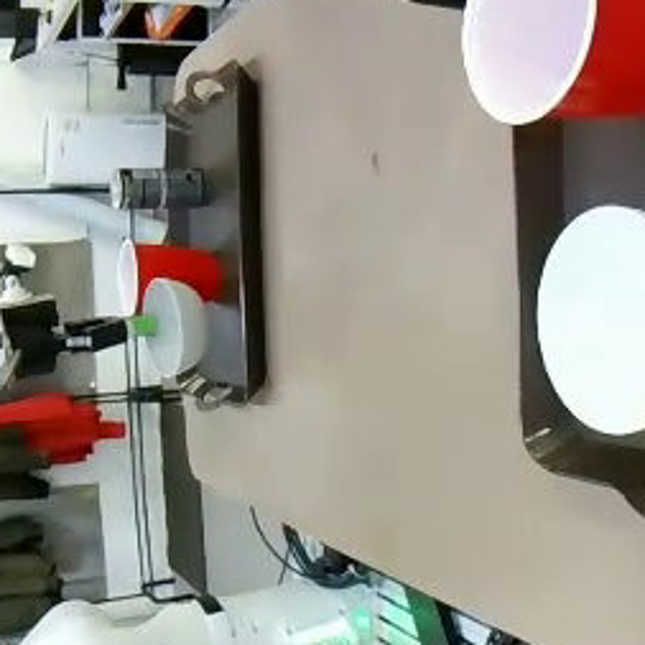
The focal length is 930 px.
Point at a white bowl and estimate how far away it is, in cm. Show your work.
Pixel: (630, 299)
Opposite edges: (630, 210), (630, 434)
Apparent span = 434 − 210 = 224 px
Actual span ≈ 10.8 cm
Distance = focal length × actual span ÷ apparent span = 930 × 10.8 ÷ 224 = 44.8 cm
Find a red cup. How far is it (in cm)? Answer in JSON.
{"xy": [623, 31], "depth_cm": 36.1}
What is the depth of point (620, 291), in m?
0.438
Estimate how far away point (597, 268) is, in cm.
45.0
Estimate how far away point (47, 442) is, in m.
4.095
